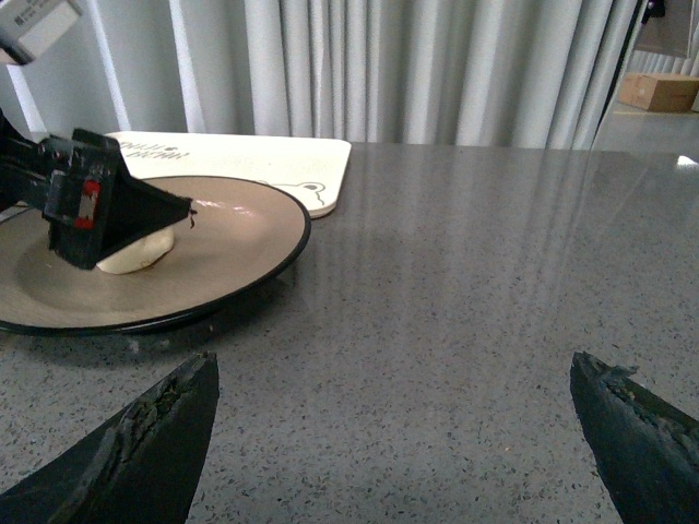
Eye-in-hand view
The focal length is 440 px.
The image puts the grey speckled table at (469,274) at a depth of 359 mm.
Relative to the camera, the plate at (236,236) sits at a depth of 351 mm.
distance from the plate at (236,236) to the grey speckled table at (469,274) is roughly 192 mm
